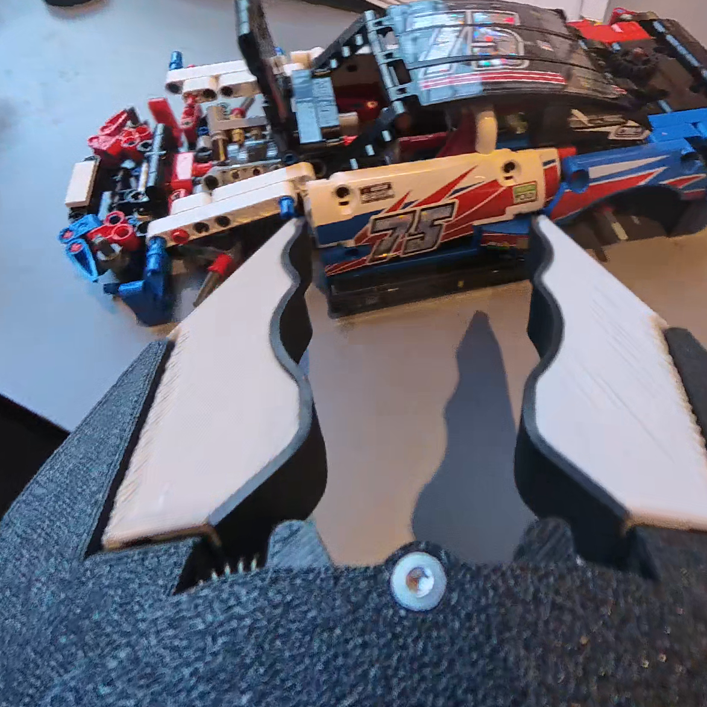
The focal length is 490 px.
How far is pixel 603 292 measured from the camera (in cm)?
9.5

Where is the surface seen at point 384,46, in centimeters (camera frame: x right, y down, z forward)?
(1.2, -12.3, 17.4)

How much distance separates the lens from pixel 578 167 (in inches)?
6.37

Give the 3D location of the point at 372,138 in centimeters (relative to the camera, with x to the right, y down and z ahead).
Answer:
(0.7, -8.0, 16.8)

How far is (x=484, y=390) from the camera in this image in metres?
0.181

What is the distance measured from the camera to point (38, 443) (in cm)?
28.5

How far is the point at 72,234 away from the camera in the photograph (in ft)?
0.656

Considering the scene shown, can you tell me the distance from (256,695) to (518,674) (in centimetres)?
2.4

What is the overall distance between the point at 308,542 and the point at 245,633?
0.038 feet

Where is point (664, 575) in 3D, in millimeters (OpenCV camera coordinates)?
(36, 25, 57)

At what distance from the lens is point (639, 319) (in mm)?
88

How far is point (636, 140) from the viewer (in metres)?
0.165

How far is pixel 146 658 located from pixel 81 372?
17.0 cm

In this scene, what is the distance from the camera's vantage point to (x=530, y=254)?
0.123 metres

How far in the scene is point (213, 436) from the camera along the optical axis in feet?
0.257
